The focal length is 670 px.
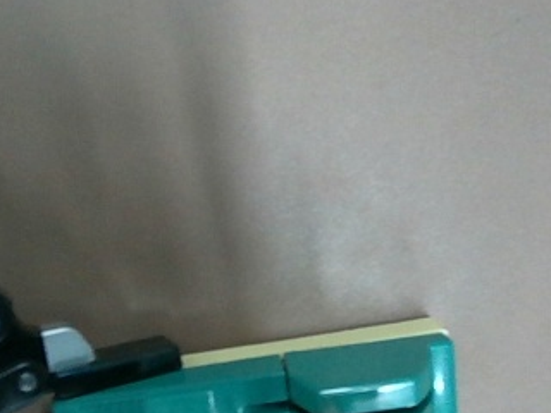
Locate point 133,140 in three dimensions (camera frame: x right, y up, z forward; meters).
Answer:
(-0.045, 0.021, 0.215)

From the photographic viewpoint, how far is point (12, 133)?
8.39 inches

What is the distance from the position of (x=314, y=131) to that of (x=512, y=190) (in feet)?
0.23

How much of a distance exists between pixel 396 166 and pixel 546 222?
56 millimetres

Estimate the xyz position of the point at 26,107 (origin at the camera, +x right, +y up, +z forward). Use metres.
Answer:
(-0.077, 0.030, 0.213)

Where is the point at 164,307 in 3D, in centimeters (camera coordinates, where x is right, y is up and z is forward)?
(-3.6, -3.3, 21.7)

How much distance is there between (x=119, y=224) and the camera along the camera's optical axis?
0.22 metres

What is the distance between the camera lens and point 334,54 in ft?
0.72

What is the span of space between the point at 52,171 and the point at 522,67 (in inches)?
6.14

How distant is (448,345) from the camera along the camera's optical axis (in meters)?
0.20

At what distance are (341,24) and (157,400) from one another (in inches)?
5.10

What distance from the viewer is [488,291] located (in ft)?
0.73

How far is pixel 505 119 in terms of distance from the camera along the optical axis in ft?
0.73

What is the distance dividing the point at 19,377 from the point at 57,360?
0.038ft

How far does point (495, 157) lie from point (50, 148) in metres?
0.14

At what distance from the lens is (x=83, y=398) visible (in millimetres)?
188

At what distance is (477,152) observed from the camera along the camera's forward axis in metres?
0.22

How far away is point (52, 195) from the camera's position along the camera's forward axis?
21.4 centimetres
